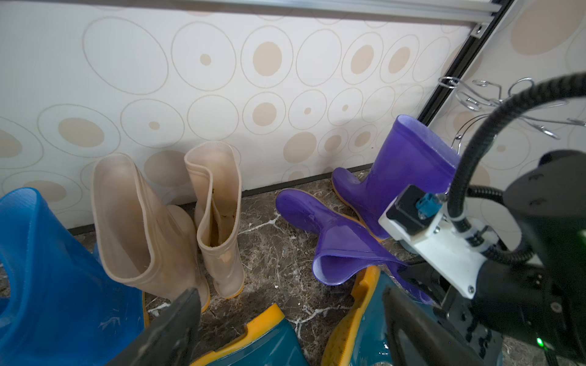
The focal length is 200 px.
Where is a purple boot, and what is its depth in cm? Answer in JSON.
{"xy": [416, 159], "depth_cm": 38.0}
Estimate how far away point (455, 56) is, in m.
0.56
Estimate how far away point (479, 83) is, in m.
0.47
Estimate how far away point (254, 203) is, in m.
0.57
